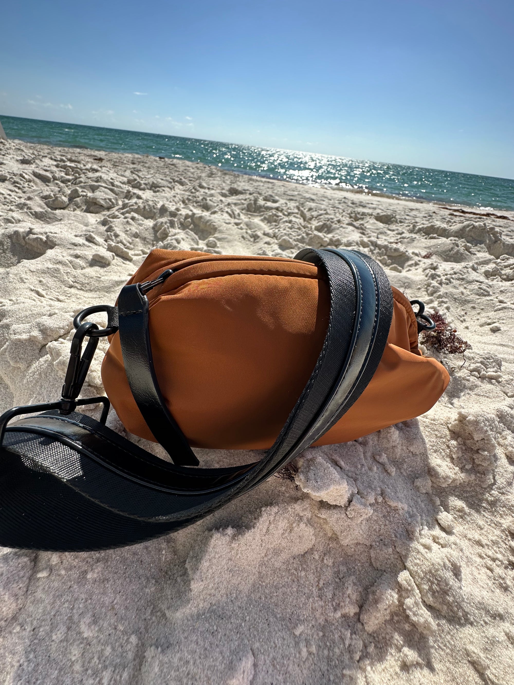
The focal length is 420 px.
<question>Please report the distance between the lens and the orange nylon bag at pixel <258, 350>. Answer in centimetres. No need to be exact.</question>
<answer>Approximately 25 cm.</answer>
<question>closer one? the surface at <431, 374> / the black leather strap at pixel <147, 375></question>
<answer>The black leather strap at pixel <147, 375>.</answer>
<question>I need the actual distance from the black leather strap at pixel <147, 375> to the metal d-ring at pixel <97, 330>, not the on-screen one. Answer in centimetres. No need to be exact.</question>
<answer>Around 5 cm, point to point.</answer>
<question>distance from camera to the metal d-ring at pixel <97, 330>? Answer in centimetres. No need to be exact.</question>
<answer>I'd say 26 cm.</answer>
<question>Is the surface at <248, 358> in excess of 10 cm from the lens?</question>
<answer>Yes.</answer>
